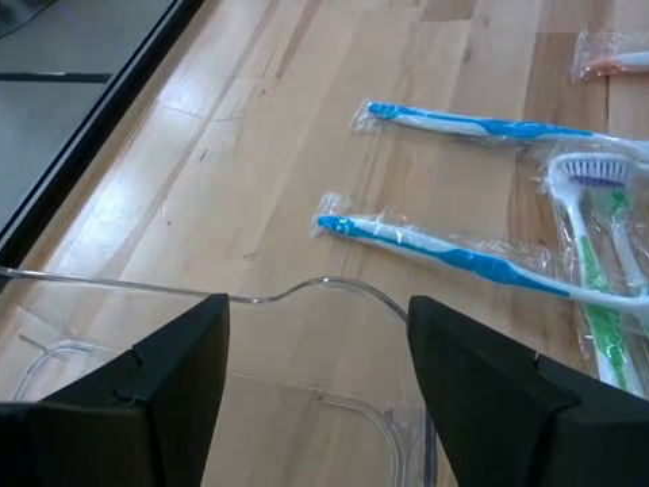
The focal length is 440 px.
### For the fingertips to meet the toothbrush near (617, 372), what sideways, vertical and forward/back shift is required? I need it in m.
0.123 m to the right, 0.049 m down, 0.047 m forward

